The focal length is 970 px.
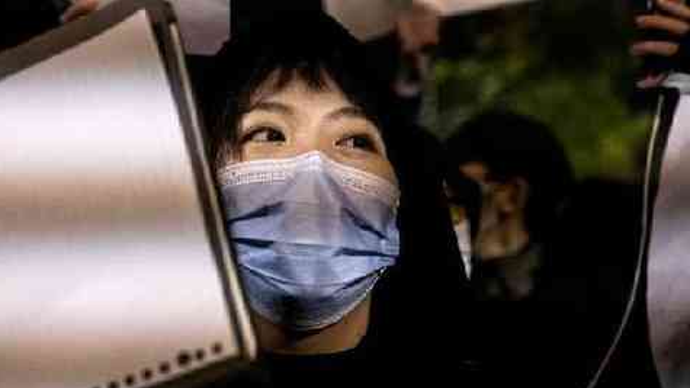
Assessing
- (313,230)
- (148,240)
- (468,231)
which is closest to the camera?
(148,240)

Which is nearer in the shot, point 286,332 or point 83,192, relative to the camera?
point 83,192

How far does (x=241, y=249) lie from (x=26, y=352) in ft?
2.65

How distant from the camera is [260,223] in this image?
214 cm

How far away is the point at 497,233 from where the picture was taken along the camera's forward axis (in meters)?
4.30

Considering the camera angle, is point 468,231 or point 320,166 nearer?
point 320,166

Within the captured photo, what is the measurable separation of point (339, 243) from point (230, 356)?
839mm

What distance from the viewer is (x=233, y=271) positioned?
1343 millimetres

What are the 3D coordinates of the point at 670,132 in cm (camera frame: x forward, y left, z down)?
(245, -80, -15)

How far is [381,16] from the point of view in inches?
137

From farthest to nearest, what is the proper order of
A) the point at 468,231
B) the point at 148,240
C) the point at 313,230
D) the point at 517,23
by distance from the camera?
1. the point at 517,23
2. the point at 468,231
3. the point at 313,230
4. the point at 148,240

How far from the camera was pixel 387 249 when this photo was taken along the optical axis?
2.25 m

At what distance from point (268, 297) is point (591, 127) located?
12239mm

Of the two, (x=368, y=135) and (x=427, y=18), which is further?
(x=427, y=18)

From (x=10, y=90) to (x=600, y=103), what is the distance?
13049 mm

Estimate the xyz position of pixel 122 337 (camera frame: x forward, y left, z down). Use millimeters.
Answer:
(1362, 317, 206)

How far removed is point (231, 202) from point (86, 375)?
85 cm

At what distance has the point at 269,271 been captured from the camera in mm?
2128

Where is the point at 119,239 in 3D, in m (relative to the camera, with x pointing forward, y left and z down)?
(1.39, 0.33, 0.07)

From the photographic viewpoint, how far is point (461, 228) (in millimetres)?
3232

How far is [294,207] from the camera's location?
212cm

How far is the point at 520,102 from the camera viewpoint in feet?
42.9

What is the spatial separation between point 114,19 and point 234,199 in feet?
2.53
